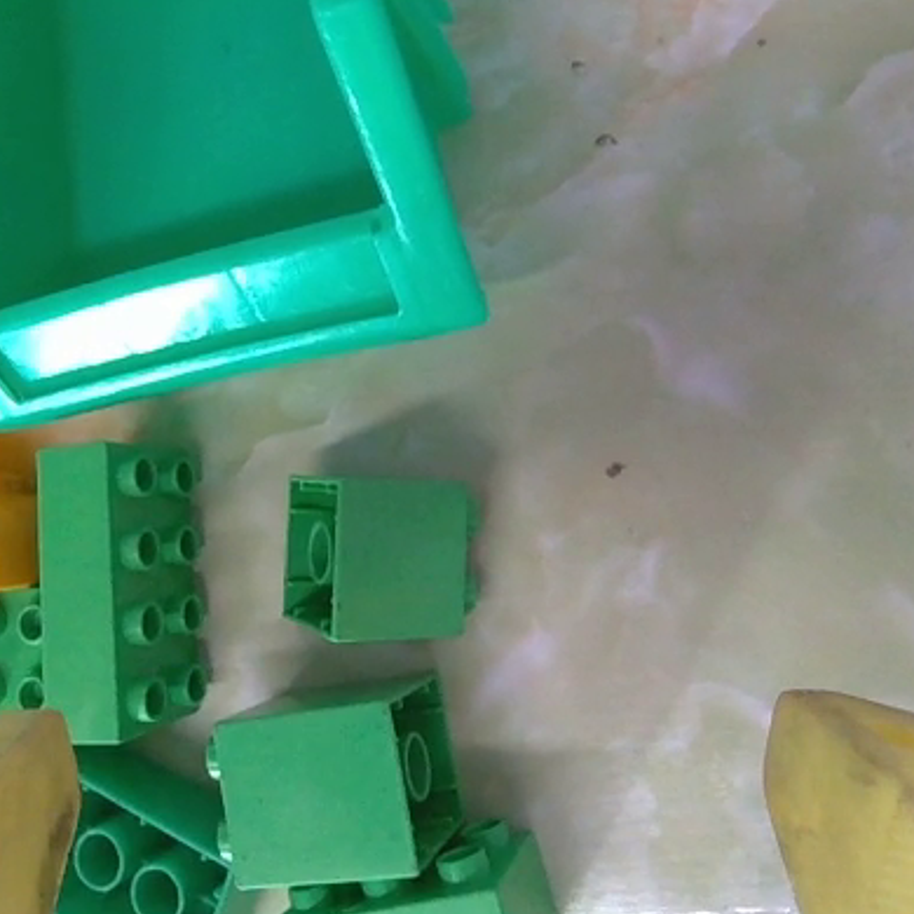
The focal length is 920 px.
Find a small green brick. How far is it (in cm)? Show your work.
Pixel: (123, 603)
Edges: (116, 445), (129, 740)
Span in the image = sqrt((129 - 116)^2 + (740 - 445)^2) = 295 px
True span ≈ 6.3 cm
Depth = focal length * true span / span in the image = 920 * 6.3 / 295 = 19.6 cm
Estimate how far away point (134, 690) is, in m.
0.192
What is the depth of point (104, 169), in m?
0.241
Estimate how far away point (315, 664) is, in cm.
21.0
